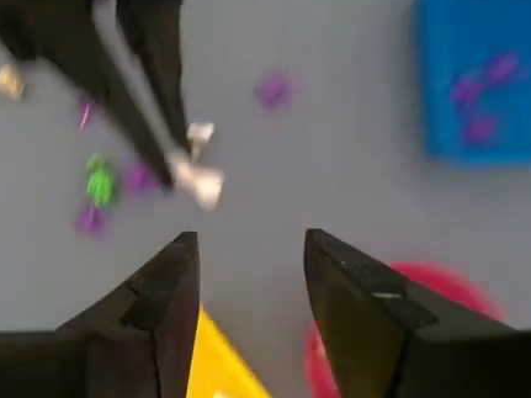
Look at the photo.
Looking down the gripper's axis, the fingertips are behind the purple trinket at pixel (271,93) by 21.9 cm.
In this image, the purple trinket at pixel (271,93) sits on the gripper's right.
